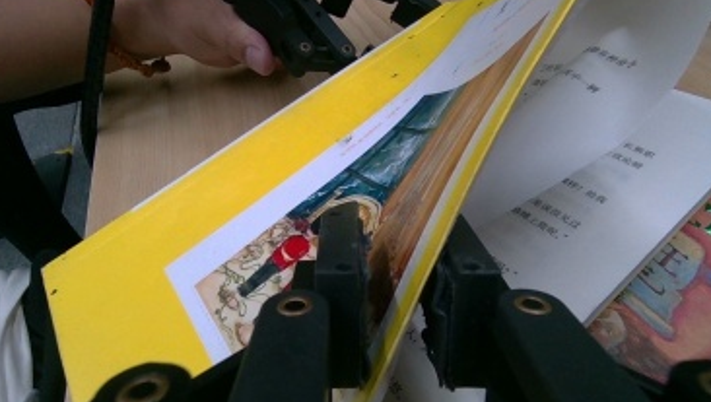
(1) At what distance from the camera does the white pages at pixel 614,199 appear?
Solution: 7.8 inches
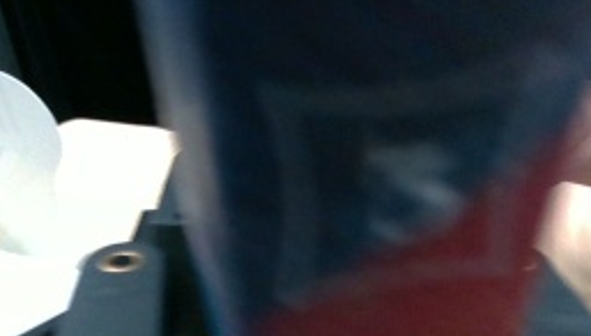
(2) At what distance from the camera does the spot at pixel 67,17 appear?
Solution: 54.5 inches
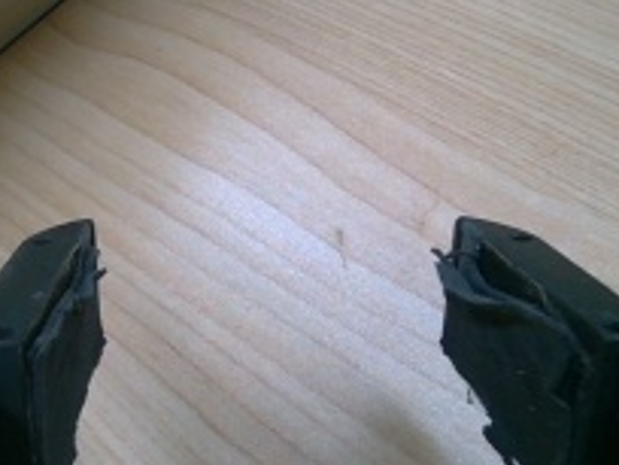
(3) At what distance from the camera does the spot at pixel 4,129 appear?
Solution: 6.3 inches
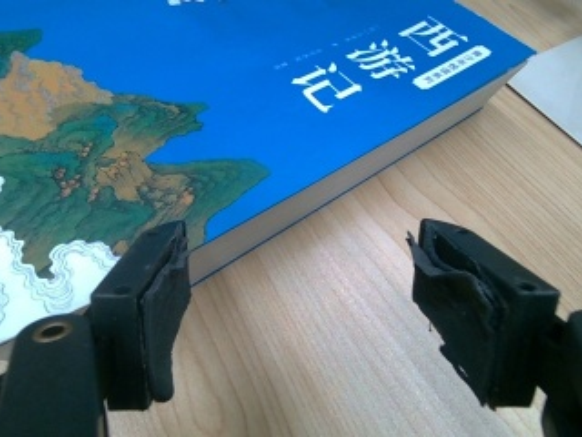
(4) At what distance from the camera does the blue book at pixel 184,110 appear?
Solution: 5.9 inches
